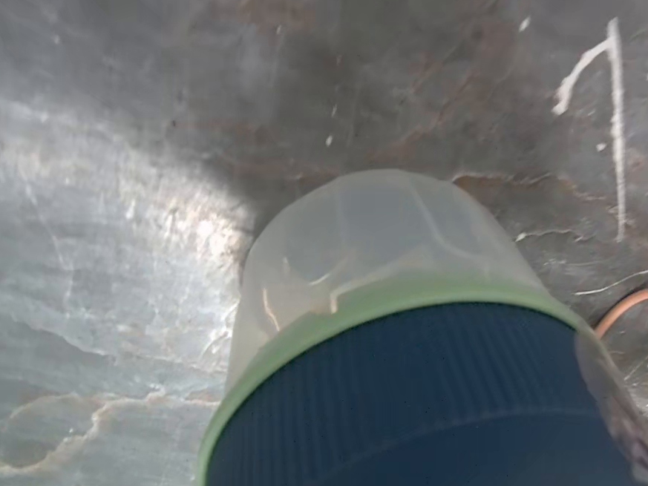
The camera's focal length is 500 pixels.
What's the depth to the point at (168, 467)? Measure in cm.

18.7 cm

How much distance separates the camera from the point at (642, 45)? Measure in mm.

123 mm

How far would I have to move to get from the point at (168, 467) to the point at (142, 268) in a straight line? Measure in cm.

7.8 cm

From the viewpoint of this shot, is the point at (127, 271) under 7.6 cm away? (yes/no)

no

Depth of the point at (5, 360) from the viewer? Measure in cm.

15.8 cm

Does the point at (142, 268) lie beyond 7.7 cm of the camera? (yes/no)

yes

